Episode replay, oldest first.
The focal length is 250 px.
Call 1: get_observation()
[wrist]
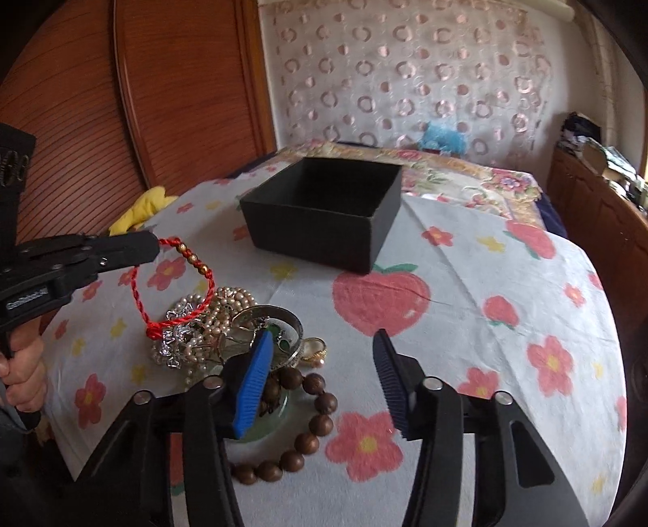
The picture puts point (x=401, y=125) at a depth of 167.9 cm.
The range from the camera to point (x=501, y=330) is 15.3 cm.
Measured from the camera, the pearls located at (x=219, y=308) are 18.8 cm away.
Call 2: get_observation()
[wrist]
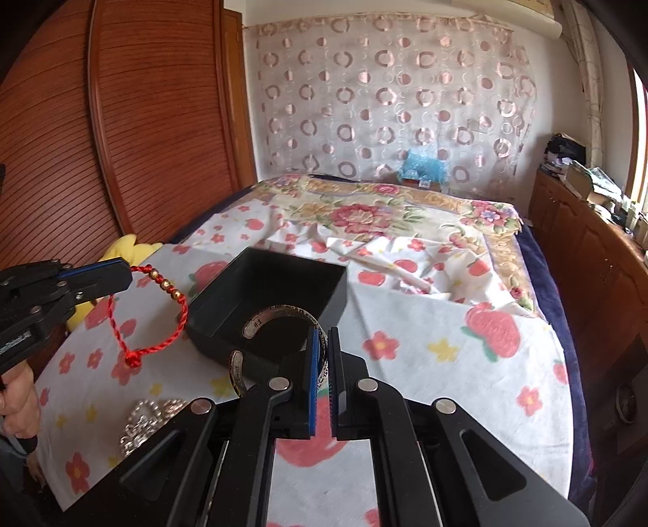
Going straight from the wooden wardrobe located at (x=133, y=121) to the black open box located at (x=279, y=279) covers 92.4 cm.
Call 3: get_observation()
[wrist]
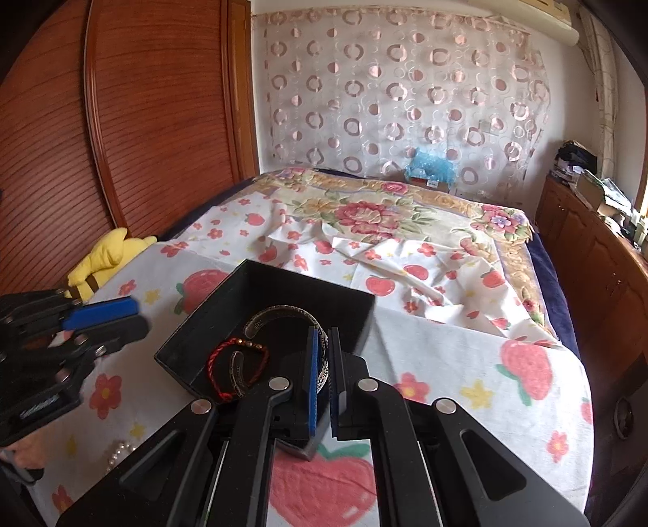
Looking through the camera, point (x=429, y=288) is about 62.2 cm away.
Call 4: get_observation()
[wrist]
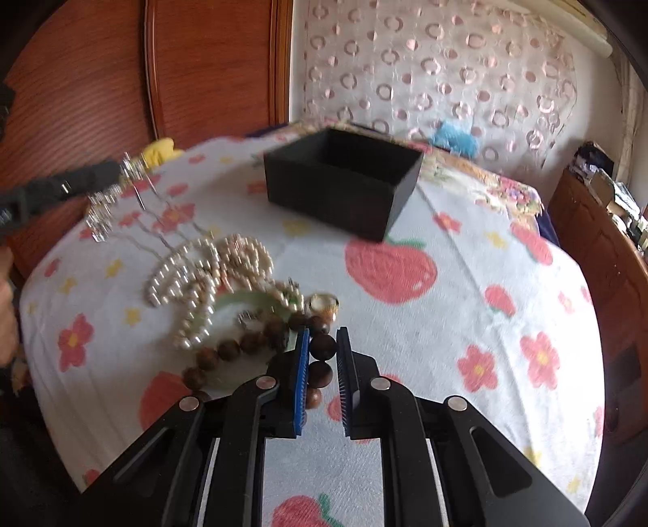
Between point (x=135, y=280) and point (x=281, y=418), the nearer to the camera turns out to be point (x=281, y=418).
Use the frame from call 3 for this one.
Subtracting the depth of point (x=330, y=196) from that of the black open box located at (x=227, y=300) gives -93.1 cm.
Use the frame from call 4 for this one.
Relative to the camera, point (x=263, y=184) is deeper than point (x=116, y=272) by 10.1 cm.
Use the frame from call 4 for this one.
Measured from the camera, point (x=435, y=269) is 19.8 cm away.
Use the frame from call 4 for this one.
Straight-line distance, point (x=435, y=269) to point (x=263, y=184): 21.2 cm.
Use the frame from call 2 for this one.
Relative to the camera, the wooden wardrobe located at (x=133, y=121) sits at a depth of 59.7 cm.
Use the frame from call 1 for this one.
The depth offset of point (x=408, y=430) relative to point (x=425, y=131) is -157.6 cm.
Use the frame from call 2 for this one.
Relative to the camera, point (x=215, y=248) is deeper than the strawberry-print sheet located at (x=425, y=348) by 57.6 cm.
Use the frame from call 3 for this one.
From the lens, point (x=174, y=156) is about 80.8 cm away.
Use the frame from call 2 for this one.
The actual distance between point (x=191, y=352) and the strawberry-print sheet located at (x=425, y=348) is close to 25.0 cm.
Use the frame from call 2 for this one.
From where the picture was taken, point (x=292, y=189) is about 127.1 cm away.
